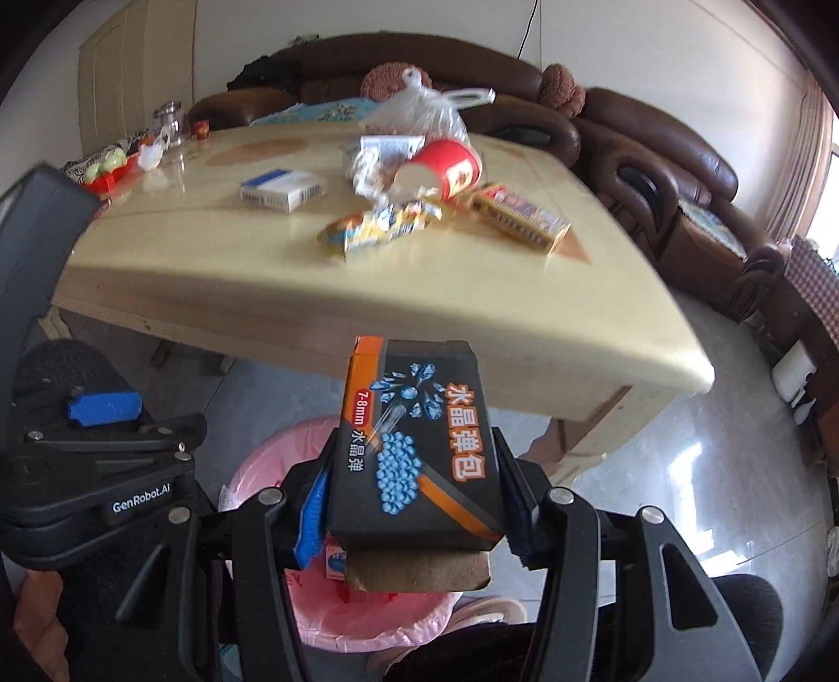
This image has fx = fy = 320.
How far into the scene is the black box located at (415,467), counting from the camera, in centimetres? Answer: Maybe 9.0 cm.
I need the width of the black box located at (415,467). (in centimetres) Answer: About 4.8 cm across.
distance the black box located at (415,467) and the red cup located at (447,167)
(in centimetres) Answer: The distance is about 27.3 cm.
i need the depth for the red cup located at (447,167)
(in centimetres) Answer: Close to 26.4 cm.
